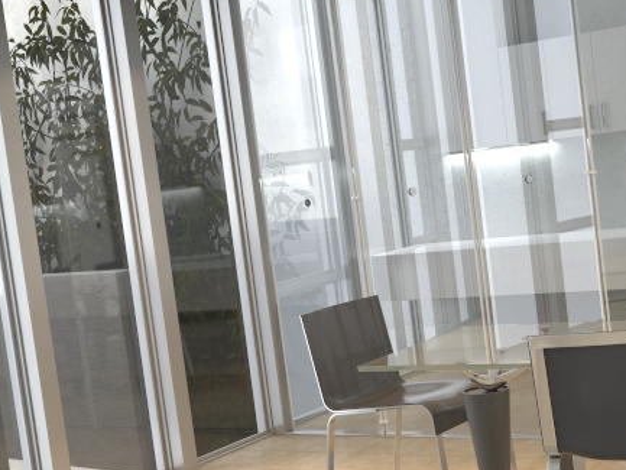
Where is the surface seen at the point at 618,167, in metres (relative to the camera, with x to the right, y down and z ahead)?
(1.44, -0.32, 6.13)

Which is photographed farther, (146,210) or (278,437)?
(278,437)

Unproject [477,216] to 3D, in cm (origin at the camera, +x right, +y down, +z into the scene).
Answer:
(84, -9, 662)

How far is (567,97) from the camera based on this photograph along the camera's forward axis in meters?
6.23

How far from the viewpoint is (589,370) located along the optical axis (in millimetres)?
3954

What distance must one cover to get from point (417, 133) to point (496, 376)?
7.34 feet

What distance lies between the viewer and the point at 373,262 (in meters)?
6.94

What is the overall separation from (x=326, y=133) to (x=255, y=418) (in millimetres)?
1702

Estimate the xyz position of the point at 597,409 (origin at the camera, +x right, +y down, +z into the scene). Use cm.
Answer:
(88, 54, 398)

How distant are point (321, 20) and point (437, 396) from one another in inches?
98.6

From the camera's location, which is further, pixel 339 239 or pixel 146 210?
pixel 339 239

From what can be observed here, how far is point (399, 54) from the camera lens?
6.73 meters

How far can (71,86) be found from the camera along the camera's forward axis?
20.8 feet

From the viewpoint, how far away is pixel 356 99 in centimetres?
688

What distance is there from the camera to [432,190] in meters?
6.73

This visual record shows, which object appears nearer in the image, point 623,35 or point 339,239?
point 623,35

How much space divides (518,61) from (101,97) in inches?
82.4

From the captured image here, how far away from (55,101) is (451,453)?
2.64 metres

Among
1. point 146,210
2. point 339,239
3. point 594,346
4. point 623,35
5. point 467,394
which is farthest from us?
point 339,239

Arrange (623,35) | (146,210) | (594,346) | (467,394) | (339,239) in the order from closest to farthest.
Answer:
1. (594,346)
2. (467,394)
3. (623,35)
4. (146,210)
5. (339,239)

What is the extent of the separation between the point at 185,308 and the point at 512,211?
72.0 inches

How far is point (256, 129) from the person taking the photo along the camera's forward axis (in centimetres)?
733

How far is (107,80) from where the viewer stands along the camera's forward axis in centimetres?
657
